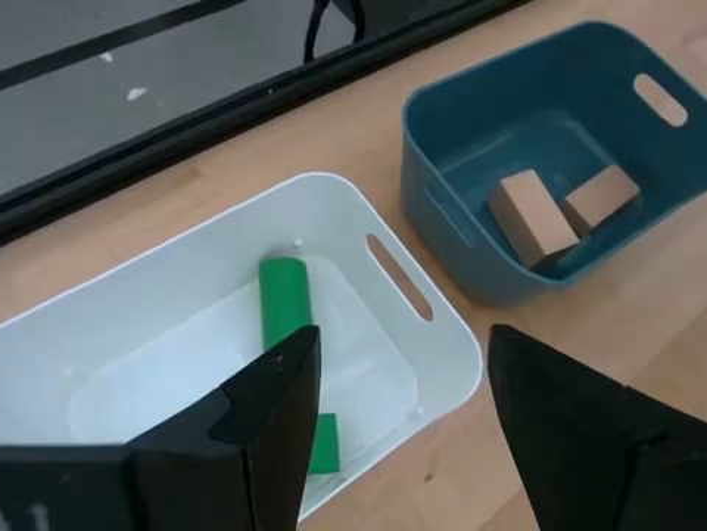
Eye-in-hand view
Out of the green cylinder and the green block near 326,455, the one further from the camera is the green cylinder.
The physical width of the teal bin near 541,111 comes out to 21 cm.
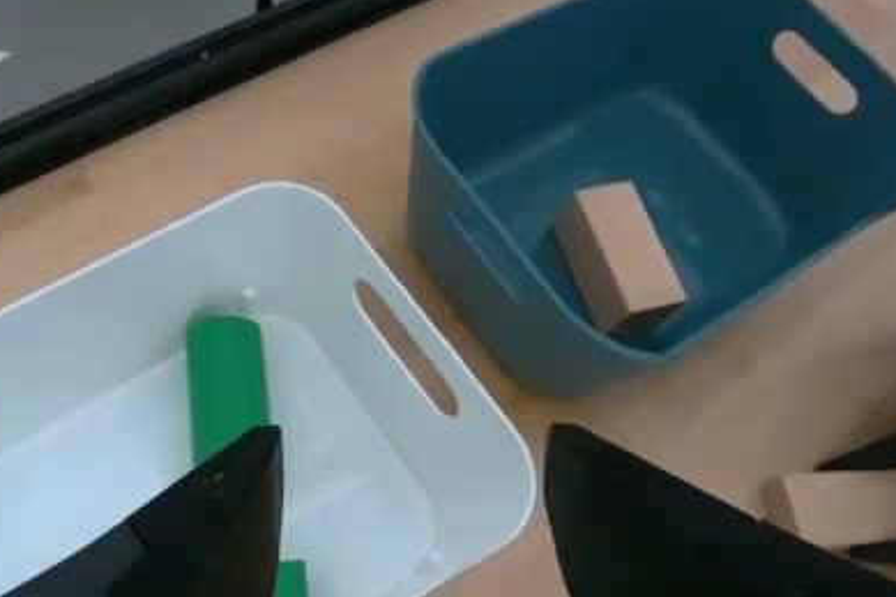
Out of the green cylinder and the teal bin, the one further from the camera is the teal bin.
